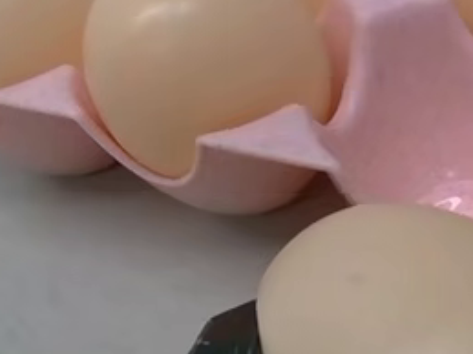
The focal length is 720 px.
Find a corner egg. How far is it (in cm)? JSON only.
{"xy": [201, 44], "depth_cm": 10.6}
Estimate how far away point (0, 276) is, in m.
0.131
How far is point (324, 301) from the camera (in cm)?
7.8
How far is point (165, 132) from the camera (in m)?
0.109
